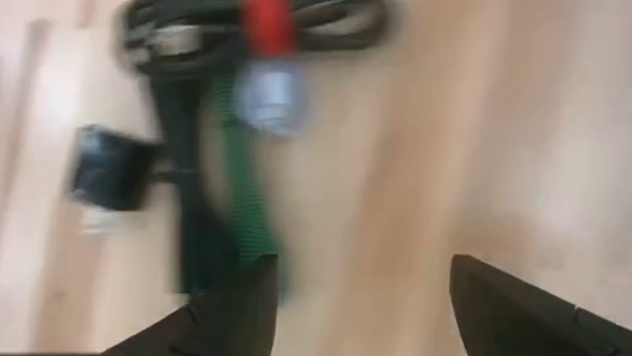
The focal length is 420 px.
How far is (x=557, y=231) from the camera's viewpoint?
193 millimetres

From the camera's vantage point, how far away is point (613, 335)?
0.205 feet

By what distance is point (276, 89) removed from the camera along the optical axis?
213 mm

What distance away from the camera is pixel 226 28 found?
191mm

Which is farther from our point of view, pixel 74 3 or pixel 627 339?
pixel 74 3

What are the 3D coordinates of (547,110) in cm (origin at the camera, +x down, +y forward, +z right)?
(-3.2, 19.7, 10.9)

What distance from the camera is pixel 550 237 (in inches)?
7.60

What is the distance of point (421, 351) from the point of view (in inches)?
7.95

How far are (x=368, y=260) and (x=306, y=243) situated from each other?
0.033 m

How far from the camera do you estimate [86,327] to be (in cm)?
24.3

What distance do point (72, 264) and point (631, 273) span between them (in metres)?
0.293

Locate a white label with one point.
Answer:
(99, 221)

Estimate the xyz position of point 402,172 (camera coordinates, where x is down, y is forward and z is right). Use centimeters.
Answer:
(-0.2, 21.0, 4.3)

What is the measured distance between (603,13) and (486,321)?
0.180 metres

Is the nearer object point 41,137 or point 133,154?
point 133,154

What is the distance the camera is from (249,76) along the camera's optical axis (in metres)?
0.215

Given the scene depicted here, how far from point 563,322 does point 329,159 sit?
0.521 feet

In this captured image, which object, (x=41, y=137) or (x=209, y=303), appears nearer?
(x=209, y=303)
